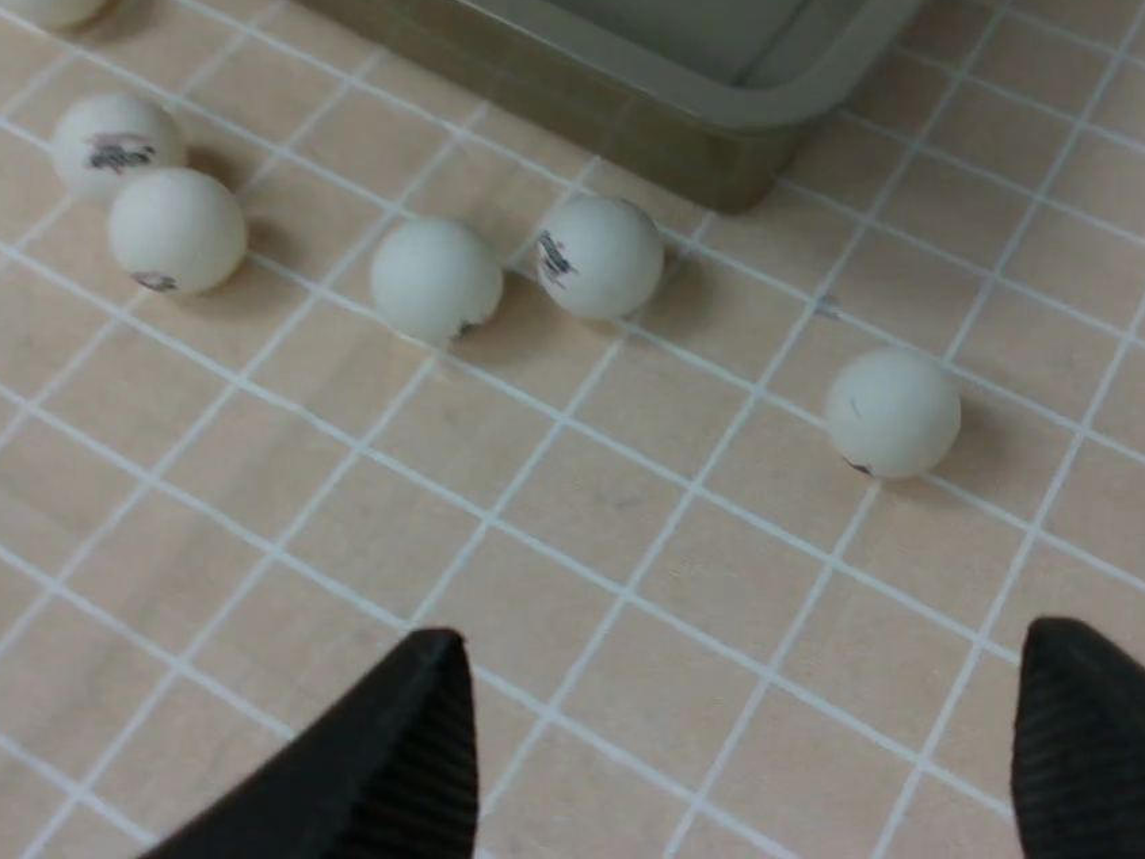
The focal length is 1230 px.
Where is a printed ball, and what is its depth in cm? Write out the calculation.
Location: (436, 267)
Edges: (376, 310), (489, 248)
Apparent size = sqrt((489 - 376)^2 + (310 - 248)^2) = 129 px
Real size: about 3.9 cm
Depth = focal length * real size / apparent size = 1230 * 3.9 / 129 = 37.2 cm
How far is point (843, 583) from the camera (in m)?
0.362
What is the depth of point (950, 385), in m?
0.359
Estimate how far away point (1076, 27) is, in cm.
47.5
